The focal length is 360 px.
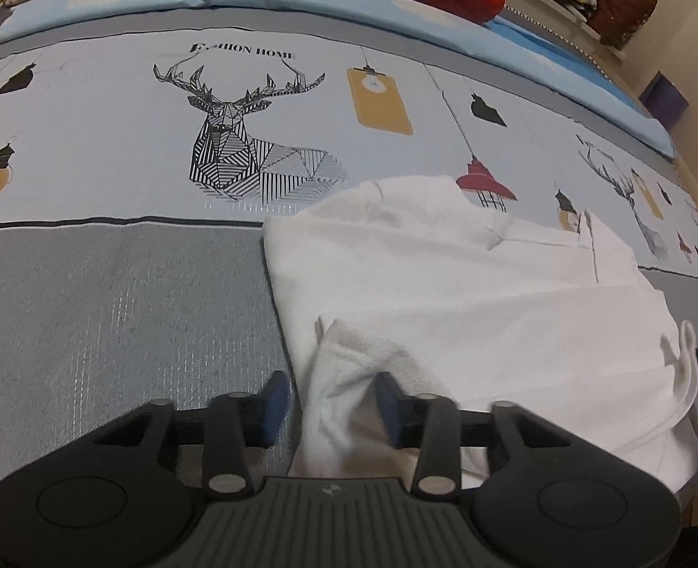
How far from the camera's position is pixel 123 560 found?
3.3 cm

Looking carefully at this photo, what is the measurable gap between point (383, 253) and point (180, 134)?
0.20 m

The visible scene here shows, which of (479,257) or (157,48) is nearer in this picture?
(479,257)

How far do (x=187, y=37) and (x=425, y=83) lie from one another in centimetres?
31.2

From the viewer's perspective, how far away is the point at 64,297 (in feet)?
0.57

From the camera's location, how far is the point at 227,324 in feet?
0.66

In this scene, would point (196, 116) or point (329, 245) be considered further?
point (196, 116)

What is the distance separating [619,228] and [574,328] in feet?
0.88

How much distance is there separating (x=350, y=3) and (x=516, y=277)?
0.52 metres

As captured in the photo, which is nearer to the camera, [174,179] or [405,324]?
[405,324]

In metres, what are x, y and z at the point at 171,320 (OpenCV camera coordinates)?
(-0.105, 0.021, 0.192)

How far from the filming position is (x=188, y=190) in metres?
0.24

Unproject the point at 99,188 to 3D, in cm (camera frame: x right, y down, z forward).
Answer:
(-18.7, -7.4, 21.5)

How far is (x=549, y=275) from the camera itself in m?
0.29

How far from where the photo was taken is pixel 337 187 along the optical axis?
275 millimetres

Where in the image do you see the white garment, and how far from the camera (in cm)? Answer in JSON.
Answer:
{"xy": [464, 280], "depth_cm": 23.9}

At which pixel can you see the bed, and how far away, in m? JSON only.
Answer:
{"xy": [103, 299], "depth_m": 0.184}

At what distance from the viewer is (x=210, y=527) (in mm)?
45

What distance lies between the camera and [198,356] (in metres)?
0.19
